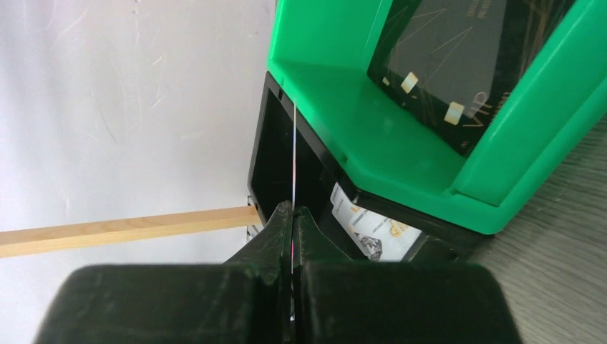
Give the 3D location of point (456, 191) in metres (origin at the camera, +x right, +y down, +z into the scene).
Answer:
(0.068, 0.007, 0.133)

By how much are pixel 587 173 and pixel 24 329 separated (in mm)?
717

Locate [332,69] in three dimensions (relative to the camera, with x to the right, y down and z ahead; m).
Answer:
(0.025, -0.081, 0.236)

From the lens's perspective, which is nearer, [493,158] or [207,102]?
[493,158]

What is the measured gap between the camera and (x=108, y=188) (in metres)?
0.481

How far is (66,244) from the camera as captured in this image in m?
0.268

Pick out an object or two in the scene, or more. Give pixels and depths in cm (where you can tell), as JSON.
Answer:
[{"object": "pale card", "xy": [294, 143]}, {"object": "black bin", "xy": [261, 158], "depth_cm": 28.3}, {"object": "green bin", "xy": [401, 143], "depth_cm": 16.6}]

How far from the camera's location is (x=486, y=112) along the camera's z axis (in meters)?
0.154

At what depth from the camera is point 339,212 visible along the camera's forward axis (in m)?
0.283

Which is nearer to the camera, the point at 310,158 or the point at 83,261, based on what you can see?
the point at 310,158

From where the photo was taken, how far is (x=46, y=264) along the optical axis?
0.476 metres

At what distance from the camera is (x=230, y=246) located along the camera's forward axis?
606mm

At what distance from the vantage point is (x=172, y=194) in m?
0.526

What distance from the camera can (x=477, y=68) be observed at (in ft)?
0.515

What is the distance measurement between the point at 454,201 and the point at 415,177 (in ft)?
0.064

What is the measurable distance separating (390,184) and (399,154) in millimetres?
25

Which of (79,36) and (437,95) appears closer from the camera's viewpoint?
(437,95)

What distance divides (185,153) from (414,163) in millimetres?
438
